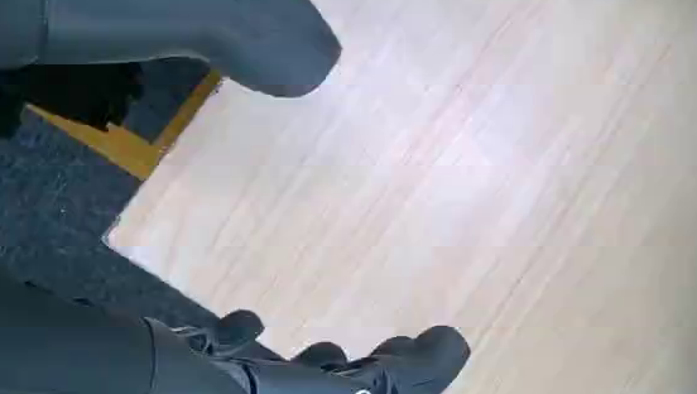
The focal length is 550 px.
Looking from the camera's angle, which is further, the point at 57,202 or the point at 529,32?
the point at 57,202

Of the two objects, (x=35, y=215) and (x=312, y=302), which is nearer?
(x=312, y=302)

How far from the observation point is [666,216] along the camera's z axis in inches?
11.10

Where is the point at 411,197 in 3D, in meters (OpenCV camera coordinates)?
(0.026, 0.000, 0.236)

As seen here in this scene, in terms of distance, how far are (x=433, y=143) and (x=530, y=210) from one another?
6.0 cm

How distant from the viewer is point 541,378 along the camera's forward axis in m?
0.278

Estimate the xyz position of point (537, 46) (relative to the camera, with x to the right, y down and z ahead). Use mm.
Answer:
(81, -65, 240)

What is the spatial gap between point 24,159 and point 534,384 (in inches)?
33.78

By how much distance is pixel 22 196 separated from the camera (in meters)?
0.863

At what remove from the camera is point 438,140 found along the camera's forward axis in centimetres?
23.5

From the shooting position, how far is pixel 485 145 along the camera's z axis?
24.2 centimetres

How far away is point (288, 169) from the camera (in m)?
0.217

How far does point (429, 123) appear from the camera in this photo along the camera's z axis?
0.762 feet

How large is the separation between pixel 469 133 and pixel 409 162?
1.17 inches

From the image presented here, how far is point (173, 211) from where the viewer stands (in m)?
0.206

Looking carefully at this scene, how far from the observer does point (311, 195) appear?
0.728 feet

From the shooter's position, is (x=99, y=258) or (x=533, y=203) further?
(x=99, y=258)

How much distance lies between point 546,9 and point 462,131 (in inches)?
2.48

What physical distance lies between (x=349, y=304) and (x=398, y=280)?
24 mm

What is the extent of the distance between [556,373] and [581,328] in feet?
0.085

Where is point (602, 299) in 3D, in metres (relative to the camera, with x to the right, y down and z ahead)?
(0.128, 0.052, 0.281)
